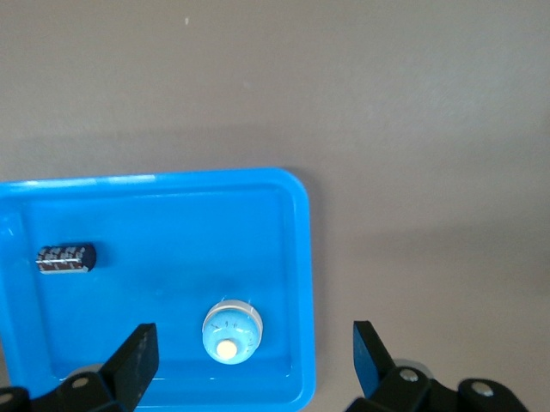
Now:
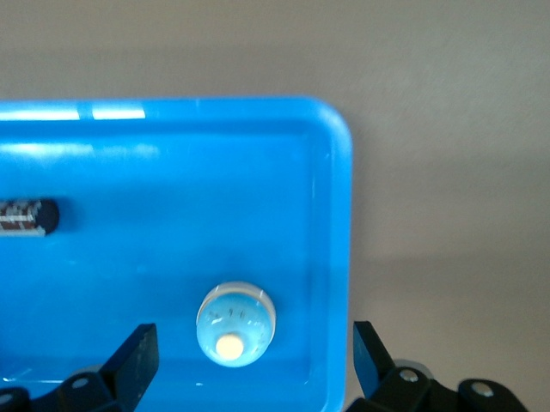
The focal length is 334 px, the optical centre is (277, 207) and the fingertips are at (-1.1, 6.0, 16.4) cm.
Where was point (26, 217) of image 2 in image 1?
[74, 259]
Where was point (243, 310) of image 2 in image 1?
[235, 322]
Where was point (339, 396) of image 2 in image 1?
[311, 384]
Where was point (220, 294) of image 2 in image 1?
[218, 310]
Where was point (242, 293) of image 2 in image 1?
[235, 309]
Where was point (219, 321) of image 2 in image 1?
[218, 331]
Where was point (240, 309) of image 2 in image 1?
[233, 321]
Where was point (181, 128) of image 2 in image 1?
[184, 189]
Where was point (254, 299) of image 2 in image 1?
[244, 313]
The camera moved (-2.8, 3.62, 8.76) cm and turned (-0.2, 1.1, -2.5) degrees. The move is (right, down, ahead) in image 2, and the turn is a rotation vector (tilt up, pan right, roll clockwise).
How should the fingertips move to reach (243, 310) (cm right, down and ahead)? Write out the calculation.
Match in image 1: (235, 322)
Lens distortion: small
With the camera's turn undone = (235, 322) rotated by (0.2, -1.1, 2.5) degrees = (224, 319)
Disparity in x = 224 - 243 = -19 px
Pixels from centre = 224 - 277 = -53 px
Depth = (focal length * move right - pixels from centre * move ahead) / disparity = (334 * (-2.8) - (-53) * 8.76) / (-19) = (-935.2 - (-464.28)) / (-19) = -470.92 / (-19) = 24.8 cm
Right of the camera = (x - centre x) * depth / focal length = (243 - 277) * 24.8 / 334 = -2.5 cm
Down from the camera = (y - centre y) * depth / focal length = (310 - 207) * 24.8 / 334 = 7.6 cm
From the fingertips = (right, down, depth) - fingertips = (-2.5, 7.6, 24.8) - (-1.1, 6.0, 16.4) = (-1.4, 1.6, 8.4) cm
Between the fingers? no
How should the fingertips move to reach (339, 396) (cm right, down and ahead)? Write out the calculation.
Match in image 1: (311, 384)
Lens distortion: small
With the camera's turn undone = (311, 384) rotated by (0.2, -1.1, 2.5) degrees = (297, 383)
Disparity in x = 297 - 339 = -42 px
Pixels from centre = 297 - 277 = 20 px
Depth = (focal length * move right - pixels from centre * move ahead) / disparity = (334 * (-2.8) - 20 * 8.76) / (-42) = (-935.2 - 175.2) / (-42) = -1110.4 / (-42) = 26.4 cm
Right of the camera ~ 5.0 cm
Down from the camera ~ 15.2 cm
From the fingertips = (right, down, depth) - fingertips = (5.0, 15.2, 26.4) - (-1.1, 6.0, 16.4) = (6.1, 9.2, 10.0) cm
Between the fingers? no
